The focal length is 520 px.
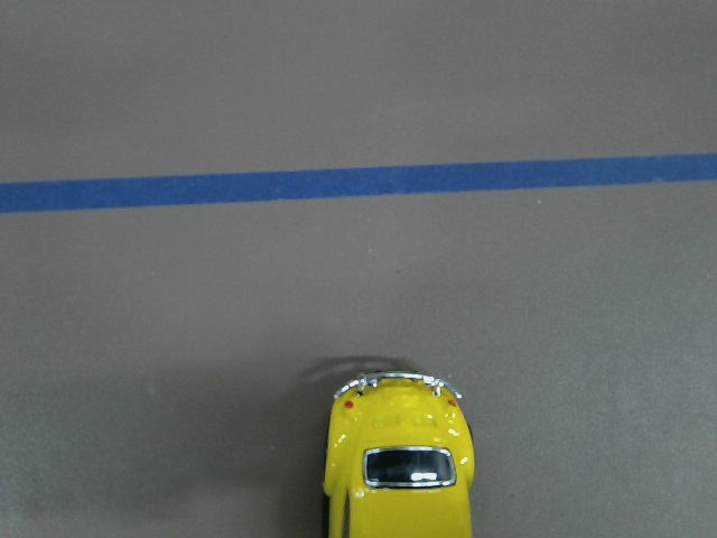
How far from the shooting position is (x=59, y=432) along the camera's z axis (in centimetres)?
17.3

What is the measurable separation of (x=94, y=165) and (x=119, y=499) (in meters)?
0.113

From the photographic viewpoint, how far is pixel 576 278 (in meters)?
0.187

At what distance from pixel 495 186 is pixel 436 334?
5.7cm

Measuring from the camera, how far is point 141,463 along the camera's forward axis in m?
0.174

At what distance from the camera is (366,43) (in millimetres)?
185

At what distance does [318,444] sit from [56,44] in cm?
16.5

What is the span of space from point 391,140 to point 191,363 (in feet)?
0.343

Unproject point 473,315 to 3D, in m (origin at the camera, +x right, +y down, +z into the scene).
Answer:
(0.041, 0.017, 0.184)

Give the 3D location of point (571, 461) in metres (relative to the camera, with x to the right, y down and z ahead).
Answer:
(0.076, 0.069, 0.184)

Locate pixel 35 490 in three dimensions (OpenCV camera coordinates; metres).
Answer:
(-0.108, 0.074, 0.171)

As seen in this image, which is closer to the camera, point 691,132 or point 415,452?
point 415,452

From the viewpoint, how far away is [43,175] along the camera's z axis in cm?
17.6

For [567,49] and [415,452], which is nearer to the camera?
[415,452]

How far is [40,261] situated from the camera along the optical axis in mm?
174

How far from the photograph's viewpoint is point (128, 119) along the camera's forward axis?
0.179 m

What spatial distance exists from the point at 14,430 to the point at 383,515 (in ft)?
0.413

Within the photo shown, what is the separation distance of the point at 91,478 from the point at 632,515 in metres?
0.189

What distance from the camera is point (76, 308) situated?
0.175 m

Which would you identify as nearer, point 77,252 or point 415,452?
point 415,452

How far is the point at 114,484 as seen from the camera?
0.173 metres
